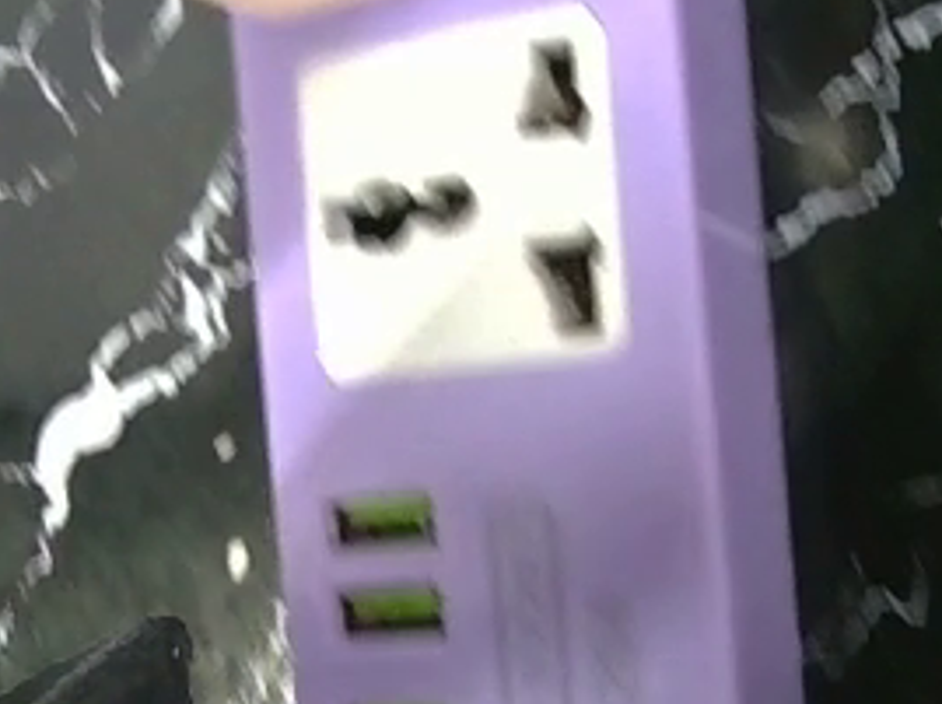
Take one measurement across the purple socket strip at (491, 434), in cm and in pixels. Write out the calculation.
Real size ≈ 5.3 cm
Edge pixels: (273, 453), (776, 410)
Size in pixels = √((776 - 273)² + (453 - 410)²) = 505 px
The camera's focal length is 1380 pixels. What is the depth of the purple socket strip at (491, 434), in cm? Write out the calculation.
Distance = focal length × real size / size in pixels = 1380 × 5.3 / 505 = 14.5 cm
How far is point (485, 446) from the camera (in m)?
0.138
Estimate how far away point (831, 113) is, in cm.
15.7
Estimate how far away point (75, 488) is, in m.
0.193
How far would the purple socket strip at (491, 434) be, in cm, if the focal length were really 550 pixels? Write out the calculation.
Distance = focal length × real size / size in pixels = 550 × 5.3 / 505 = 5.8 cm
